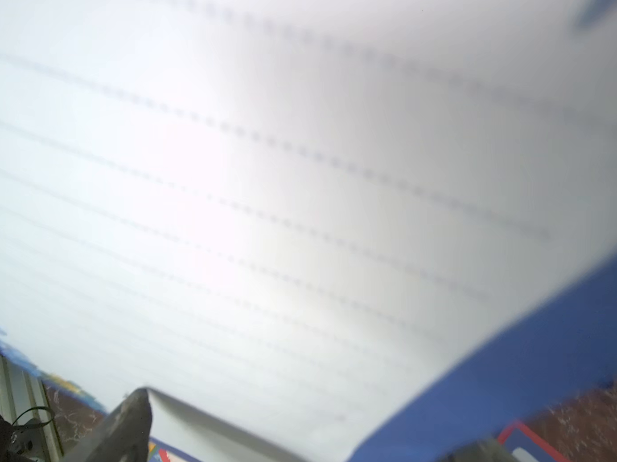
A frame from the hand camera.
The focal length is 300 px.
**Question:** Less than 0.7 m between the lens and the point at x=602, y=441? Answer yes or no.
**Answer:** Yes.

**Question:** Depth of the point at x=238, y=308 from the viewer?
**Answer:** ~0.058 m.

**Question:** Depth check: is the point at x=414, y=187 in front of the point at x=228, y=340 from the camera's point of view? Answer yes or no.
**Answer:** Yes.

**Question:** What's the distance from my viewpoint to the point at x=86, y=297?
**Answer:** ~0.073 m.

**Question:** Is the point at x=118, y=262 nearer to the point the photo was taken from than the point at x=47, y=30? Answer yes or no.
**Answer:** No.

